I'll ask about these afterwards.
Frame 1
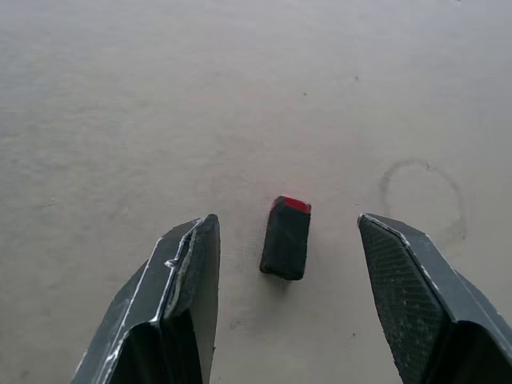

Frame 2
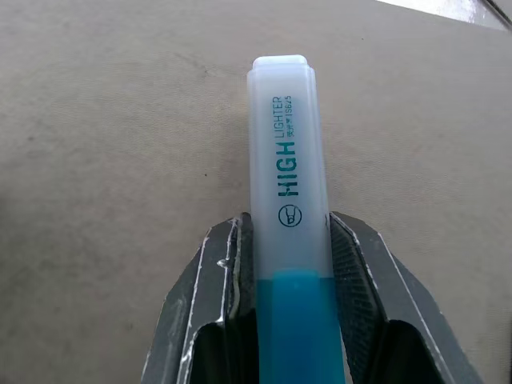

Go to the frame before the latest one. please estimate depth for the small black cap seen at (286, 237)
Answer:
Depth: 12.2 cm.
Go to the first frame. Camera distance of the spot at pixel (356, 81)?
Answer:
Close to 17.7 cm.
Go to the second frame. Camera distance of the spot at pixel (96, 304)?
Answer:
Around 9.0 cm.
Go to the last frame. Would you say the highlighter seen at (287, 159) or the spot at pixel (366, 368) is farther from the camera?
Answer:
That's the highlighter seen at (287, 159).
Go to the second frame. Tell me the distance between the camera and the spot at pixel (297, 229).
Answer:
I'd estimate 9.0 cm.
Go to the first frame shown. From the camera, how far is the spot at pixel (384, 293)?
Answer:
8.3 cm.
